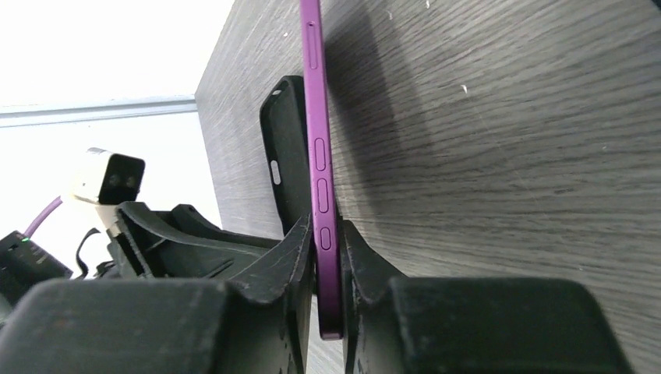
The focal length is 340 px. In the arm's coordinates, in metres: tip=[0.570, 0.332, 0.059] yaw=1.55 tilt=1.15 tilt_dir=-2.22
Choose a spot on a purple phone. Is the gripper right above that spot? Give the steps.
Purple phone: pixel (324, 218)
Going straight down, the gripper lands at: (390, 211)
Error right in the picture ≈ 0.030 m, after correcting for the viewing angle (in raw pixels, the point is left of the landing spot)
Error up in the picture ≈ 0.018 m, after correcting for the viewing angle (in raw pixels, the point is below the landing spot)
Picture right, in the arm's axes = (cos(yaw), sin(yaw)) = (cos(1.55), sin(1.55)) = (0.021, 1.000)
Picture up, in the arm's axes = (-sin(yaw), cos(yaw)) = (-1.000, 0.021)
Move = error right × picture right + error up × picture up = 0.030 × (0.021, 1.000) + 0.018 × (-1.000, 0.021) = (-0.017, 0.030) m
New position = tip + move = (0.570, 0.332) + (-0.017, 0.030) = (0.553, 0.362) m
Length of the move = √((-0.017)² + 0.030²) = 0.034 m
Lined up (within 0.02 m)? 0.034 ≥ 0.02, so no
